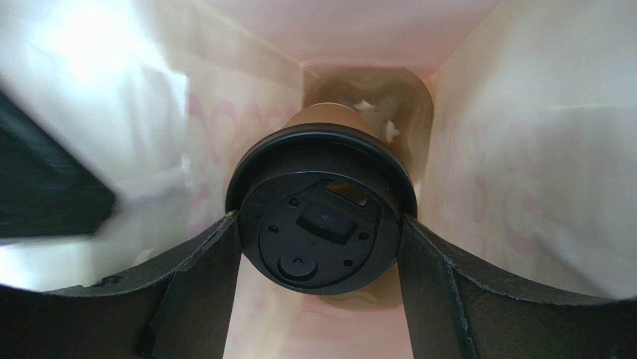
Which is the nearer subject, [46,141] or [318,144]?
[46,141]

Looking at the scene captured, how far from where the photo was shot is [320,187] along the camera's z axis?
0.431 ft

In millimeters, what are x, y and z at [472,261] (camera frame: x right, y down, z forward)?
(43, 22, 92)

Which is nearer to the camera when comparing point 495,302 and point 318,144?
point 495,302

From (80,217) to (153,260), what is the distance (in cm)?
2.6

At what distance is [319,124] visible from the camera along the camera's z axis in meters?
0.136

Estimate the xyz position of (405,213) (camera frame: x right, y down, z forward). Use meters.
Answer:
(0.036, 0.014, 0.142)

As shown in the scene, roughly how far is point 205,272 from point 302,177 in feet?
0.160

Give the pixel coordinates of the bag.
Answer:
(97, 67)

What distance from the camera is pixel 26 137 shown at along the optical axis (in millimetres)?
64

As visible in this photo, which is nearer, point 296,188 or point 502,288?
point 502,288

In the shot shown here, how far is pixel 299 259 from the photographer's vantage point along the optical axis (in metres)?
0.150

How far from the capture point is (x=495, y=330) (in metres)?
0.065

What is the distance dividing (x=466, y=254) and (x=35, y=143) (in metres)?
0.112

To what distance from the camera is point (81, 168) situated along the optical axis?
0.234 ft

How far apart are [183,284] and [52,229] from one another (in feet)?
0.103

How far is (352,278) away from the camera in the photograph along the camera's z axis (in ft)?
0.496

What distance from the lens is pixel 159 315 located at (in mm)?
71
